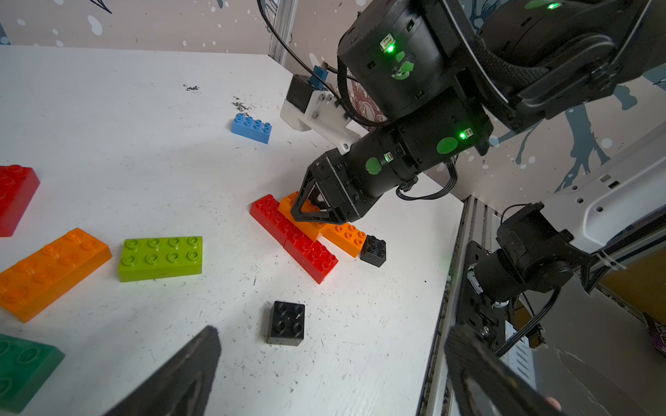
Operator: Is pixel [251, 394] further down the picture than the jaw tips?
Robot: yes
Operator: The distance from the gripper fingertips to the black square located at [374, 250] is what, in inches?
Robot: ~9.5 in
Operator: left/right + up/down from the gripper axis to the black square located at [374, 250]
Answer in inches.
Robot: right by 2.4 in, then down by 4.5 in
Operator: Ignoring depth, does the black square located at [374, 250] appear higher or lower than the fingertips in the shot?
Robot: higher
